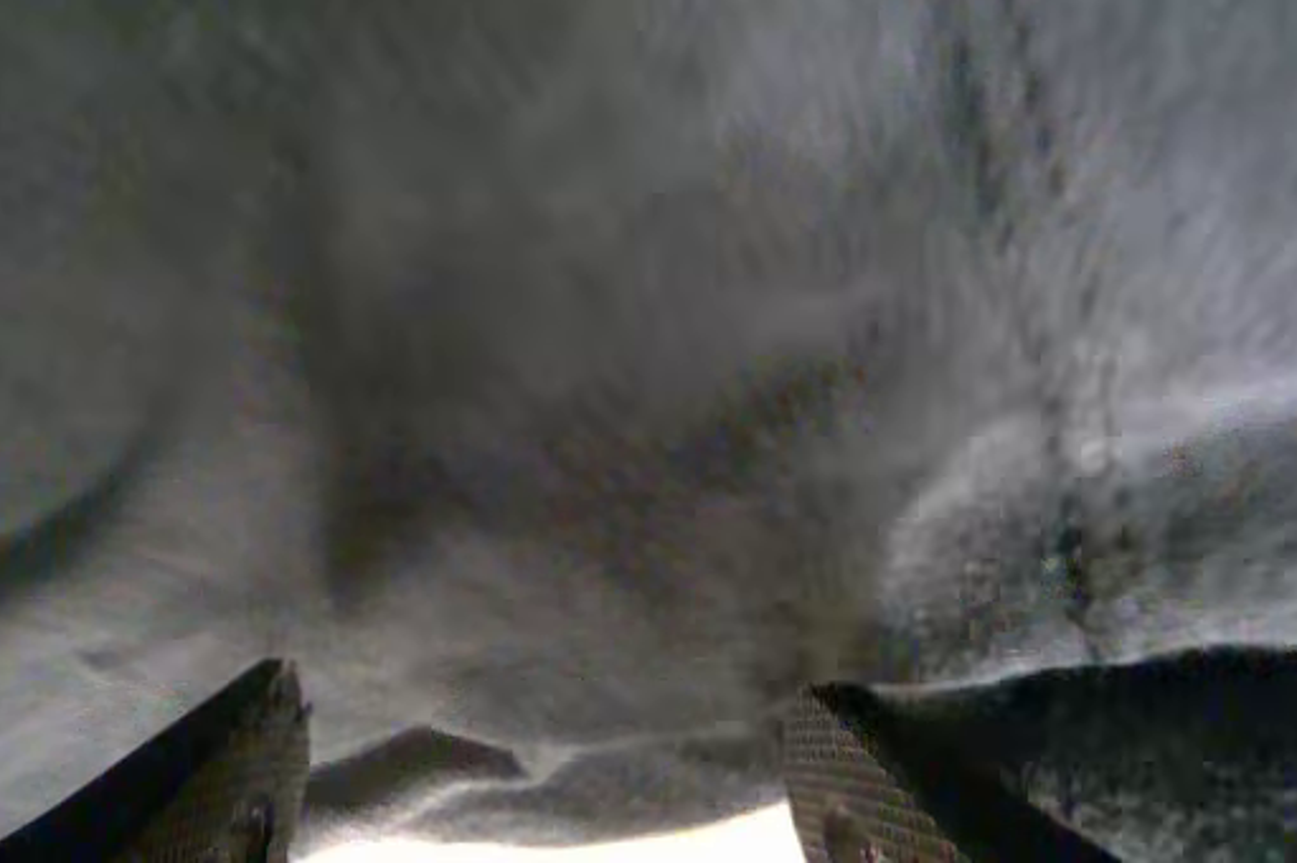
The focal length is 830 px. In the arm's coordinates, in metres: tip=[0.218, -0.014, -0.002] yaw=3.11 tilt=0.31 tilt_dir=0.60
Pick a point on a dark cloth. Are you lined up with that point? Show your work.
Dark cloth: at (554, 331)
Where the gripper would land: (559, 656)
Gap right in the image ≈ -0.001 m
Gap up in the image ≈ 0.045 m
Image right, in the arm's axes = (cos(yaw), sin(yaw)) = (cos(3.11), sin(3.11)) = (-1.000, 0.032)
Image up, in the arm's axes = (-sin(yaw), cos(yaw)) = (-0.032, -1.000)
Move = gap right × image right + gap up × image up = -0.001 × (-1.000, 0.032) + 0.045 × (-0.032, -1.000) = (0.000, -0.045) m
Goal = tip + move = (0.218, -0.014) + (0.000, -0.045) = (0.218, -0.059) m
Distance to move = √(0.000² + (-0.045)²) = 0.045 m
Lined up (within 0.02 m)? 0.045 ≥ 0.02, so no
